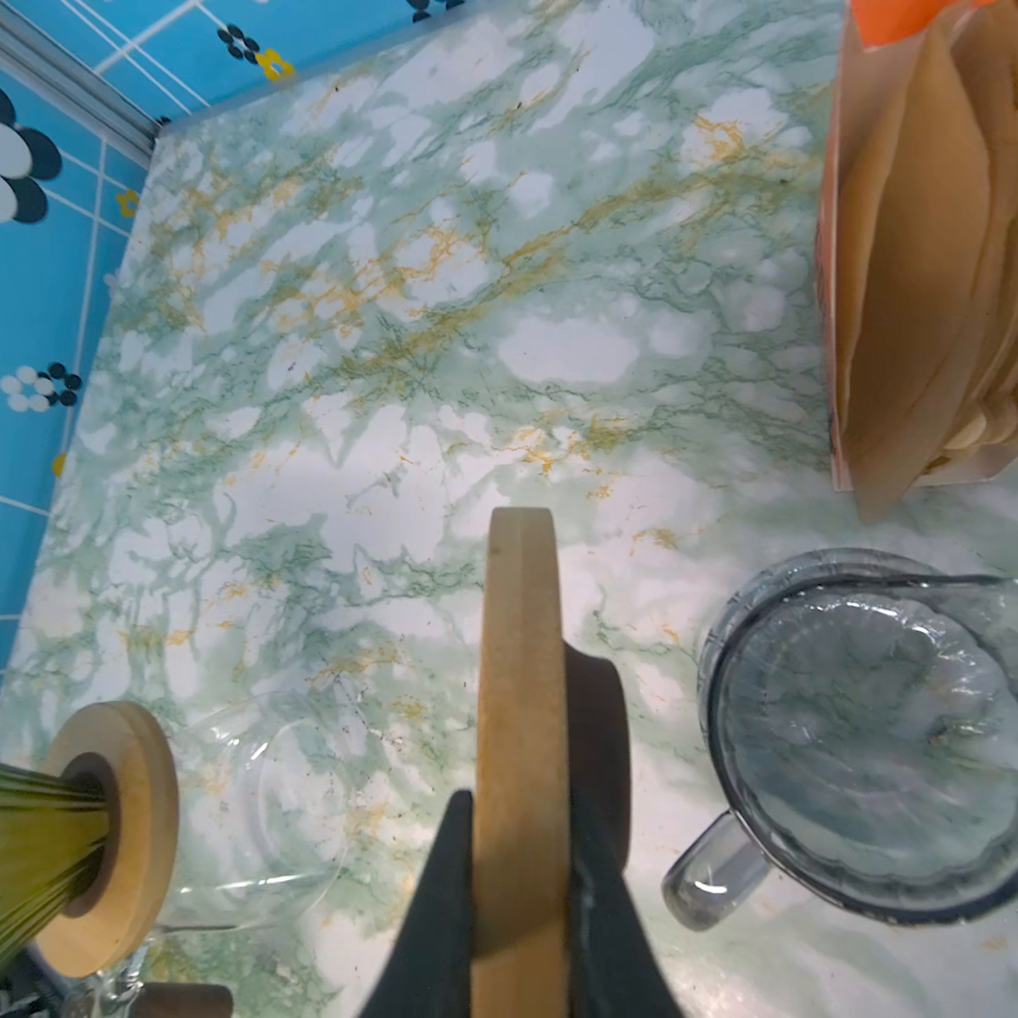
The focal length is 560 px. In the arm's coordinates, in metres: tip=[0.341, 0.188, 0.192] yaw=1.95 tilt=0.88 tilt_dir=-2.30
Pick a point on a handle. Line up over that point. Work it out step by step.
Handle: pixel (720, 867)
Spot straight below the gripper: (702, 730)
Gap right in the image: about 0.017 m
Gap up in the image: about -0.028 m
Image right, in the arm's axes = (cos(yaw), sin(yaw)) = (cos(1.95), sin(1.95)) = (-0.370, 0.929)
Image up, in the arm's axes = (-sin(yaw), cos(yaw)) = (-0.929, -0.370)
Move = gap right * image right + gap up * image up = 0.017 * (-0.370, 0.929) + (-0.028) * (-0.929, -0.370) = (0.020, 0.026) m
New position = tip + move = (0.341, 0.188) + (0.020, 0.026) = (0.361, 0.214) m
Length of the move = sqrt(0.020^2 + 0.026^2) = 0.033 m
Already lined up (within 0.02 m)? 0.033 >= 0.02, so no
